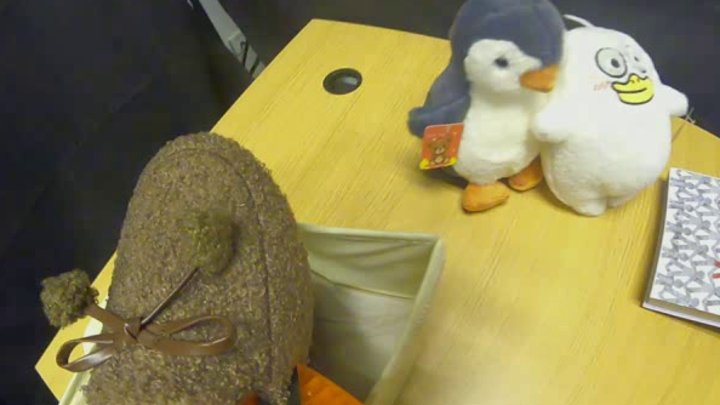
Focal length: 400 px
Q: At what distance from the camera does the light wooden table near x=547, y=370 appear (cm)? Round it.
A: 32 centimeters
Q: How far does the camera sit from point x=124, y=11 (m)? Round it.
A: 0.61 meters
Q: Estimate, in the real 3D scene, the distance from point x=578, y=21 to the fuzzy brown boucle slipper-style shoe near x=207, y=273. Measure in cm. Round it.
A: 39 centimeters
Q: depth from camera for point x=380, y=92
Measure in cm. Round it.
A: 55 centimeters
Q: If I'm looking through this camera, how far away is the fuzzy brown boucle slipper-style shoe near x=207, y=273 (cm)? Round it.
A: 13 centimeters
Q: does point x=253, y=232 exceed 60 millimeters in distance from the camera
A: Yes
